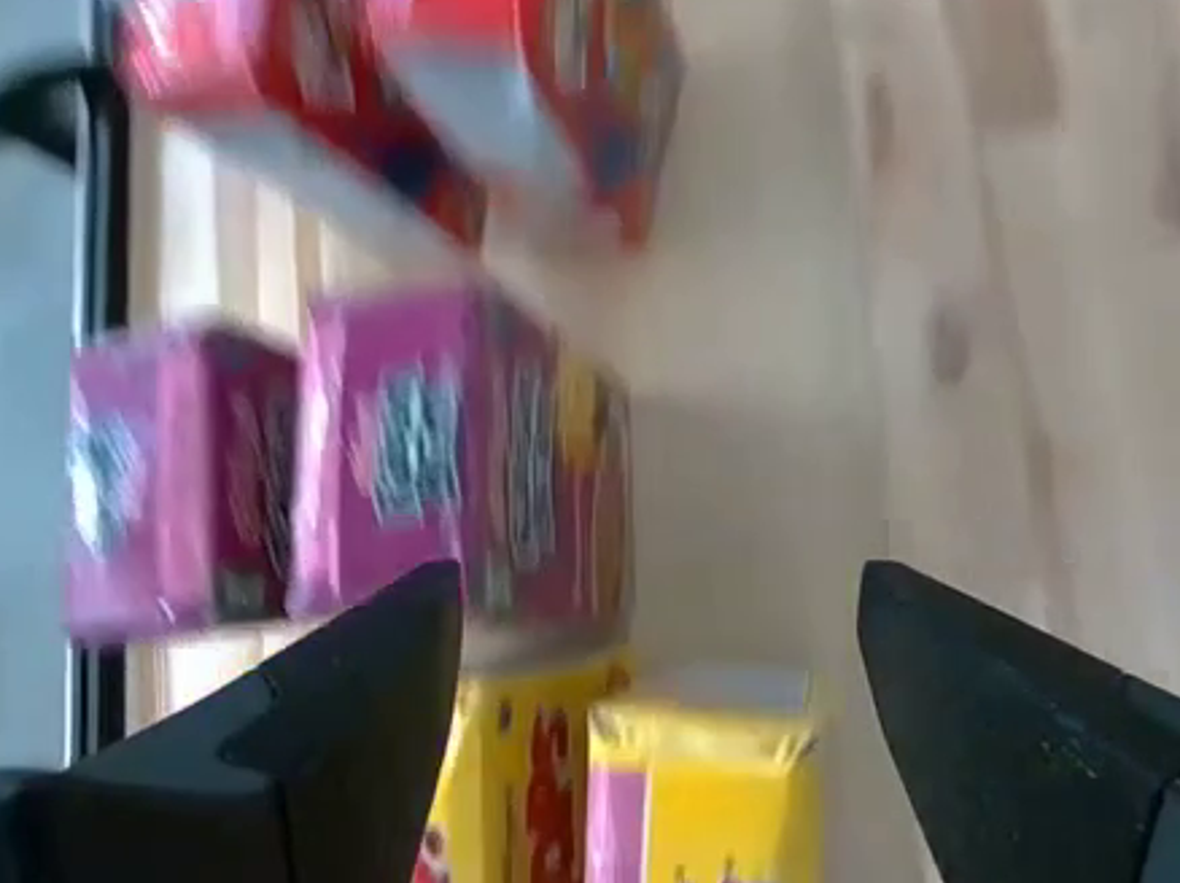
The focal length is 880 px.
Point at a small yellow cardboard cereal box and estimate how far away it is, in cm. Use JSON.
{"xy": [704, 790], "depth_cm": 14.4}
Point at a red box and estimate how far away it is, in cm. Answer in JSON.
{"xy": [529, 52], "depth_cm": 20.0}
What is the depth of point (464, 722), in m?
0.166
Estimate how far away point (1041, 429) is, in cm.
38.5
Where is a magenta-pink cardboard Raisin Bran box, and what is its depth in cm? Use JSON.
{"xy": [184, 391], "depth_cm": 19.3}
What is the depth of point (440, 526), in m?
0.176
